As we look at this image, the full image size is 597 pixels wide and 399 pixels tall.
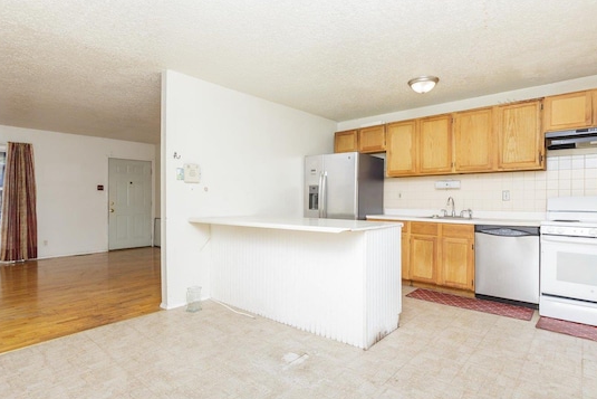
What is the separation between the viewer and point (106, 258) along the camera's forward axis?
6.44 m

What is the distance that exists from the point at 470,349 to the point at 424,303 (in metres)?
1.11

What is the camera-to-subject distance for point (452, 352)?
7.94ft

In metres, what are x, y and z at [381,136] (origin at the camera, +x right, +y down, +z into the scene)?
(1.21, -0.92, 4.82)

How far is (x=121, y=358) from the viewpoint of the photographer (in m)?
2.42

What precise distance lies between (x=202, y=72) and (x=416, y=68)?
218 centimetres

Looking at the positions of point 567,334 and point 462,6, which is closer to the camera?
point 462,6

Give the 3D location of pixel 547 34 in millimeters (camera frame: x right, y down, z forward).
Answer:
(1937, -1285, 2514)

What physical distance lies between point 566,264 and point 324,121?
3.67 m

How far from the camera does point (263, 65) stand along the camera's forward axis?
10.6 ft

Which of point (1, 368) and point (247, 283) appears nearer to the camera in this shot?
point (1, 368)

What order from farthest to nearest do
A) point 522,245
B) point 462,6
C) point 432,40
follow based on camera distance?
point 522,245 > point 432,40 > point 462,6

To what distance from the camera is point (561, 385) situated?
6.50 feet

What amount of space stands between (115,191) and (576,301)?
7.96 m

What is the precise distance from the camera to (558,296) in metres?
3.07

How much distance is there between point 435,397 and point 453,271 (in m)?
2.20

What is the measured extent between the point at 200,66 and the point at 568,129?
375cm

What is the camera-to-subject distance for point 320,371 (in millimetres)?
2180

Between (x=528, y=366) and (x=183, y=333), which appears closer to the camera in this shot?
(x=528, y=366)

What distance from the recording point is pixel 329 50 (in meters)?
2.90

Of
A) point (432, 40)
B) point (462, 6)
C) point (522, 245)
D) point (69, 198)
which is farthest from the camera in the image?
point (69, 198)

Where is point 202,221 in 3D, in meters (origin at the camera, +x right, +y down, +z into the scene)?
(-0.97, 0.23, 3.43)

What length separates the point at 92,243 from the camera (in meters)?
7.06
